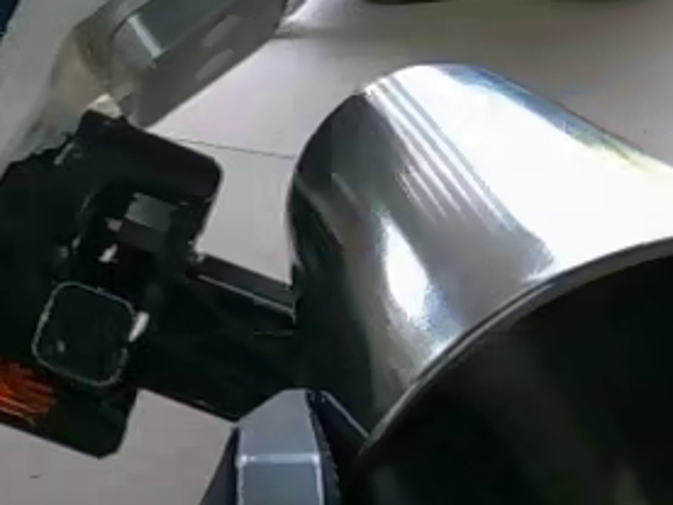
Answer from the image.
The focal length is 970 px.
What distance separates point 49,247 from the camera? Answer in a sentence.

Looking through the camera, point 49,247 is about 163 mm away.

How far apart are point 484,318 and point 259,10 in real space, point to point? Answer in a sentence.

distance from point 484,318 to point 259,10 is roughly 124 mm

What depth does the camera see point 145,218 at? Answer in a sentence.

From where the picture was taken, point 145,218 is about 169 mm away.

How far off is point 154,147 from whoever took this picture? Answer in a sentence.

Seen from the camera, point 154,147 lies at a depth of 171 mm.

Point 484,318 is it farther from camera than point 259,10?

Nope

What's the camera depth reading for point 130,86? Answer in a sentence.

The estimated depth of point 130,86 from the camera is 177 mm.

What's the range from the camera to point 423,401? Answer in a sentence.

From the viewpoint of this photo, point 423,401 is 79 mm away.

